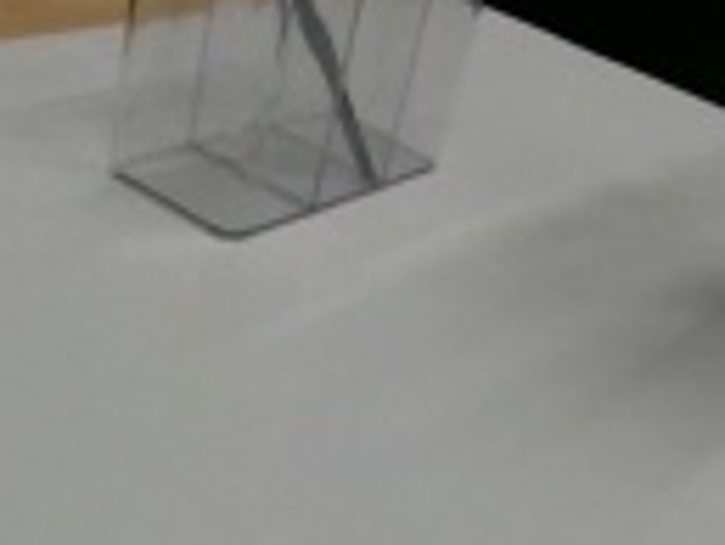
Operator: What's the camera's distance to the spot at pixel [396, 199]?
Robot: approximately 45.9 cm
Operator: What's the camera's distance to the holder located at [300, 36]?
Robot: approximately 38.1 cm
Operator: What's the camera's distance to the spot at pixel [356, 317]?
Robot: approximately 37.5 cm
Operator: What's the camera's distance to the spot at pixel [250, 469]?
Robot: approximately 29.9 cm
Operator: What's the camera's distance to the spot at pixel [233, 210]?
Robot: approximately 40.2 cm
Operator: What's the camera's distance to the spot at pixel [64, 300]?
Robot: approximately 34.8 cm
